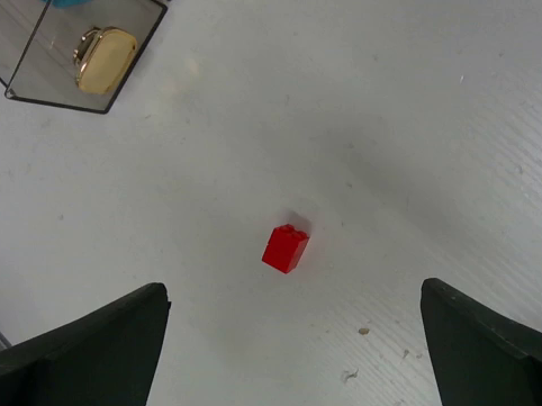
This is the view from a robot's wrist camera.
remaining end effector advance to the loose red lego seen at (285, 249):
6.2 cm
